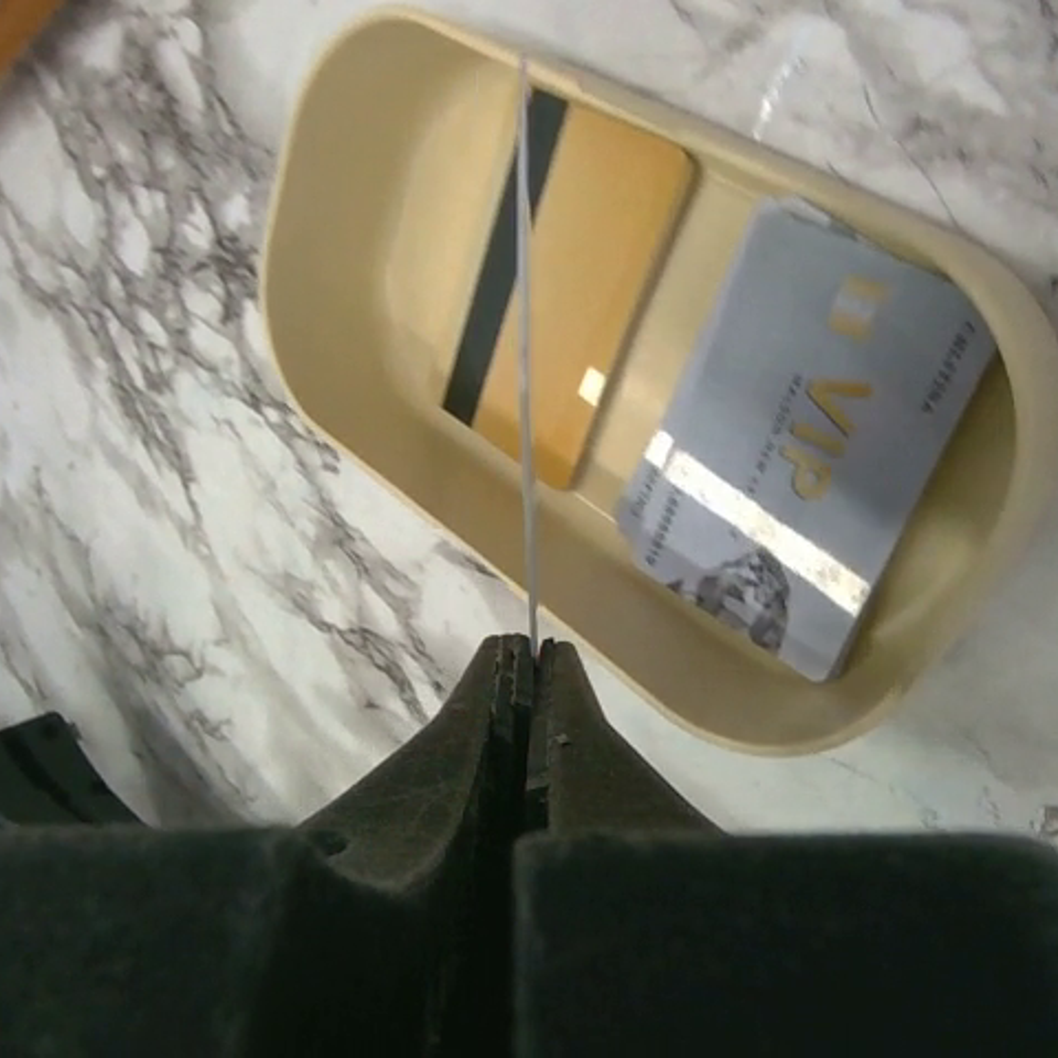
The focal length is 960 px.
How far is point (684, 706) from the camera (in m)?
0.20
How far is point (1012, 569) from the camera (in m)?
0.19
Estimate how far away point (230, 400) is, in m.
0.34
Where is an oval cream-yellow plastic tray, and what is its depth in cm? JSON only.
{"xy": [393, 159], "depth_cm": 25.1}
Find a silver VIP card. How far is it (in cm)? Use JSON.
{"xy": [843, 353], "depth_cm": 19.2}
